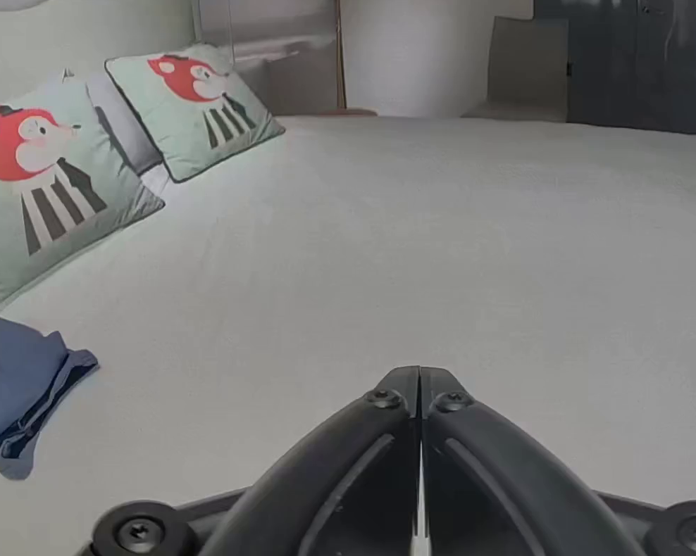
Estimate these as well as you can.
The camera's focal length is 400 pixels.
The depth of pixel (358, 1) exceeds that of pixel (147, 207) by 1545 mm.
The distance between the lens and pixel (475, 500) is 73 mm.
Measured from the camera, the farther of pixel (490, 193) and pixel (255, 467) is pixel (490, 193).
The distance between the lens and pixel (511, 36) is 1491 mm.
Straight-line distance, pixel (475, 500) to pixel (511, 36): 1955 mm.
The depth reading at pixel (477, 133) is 989 mm.
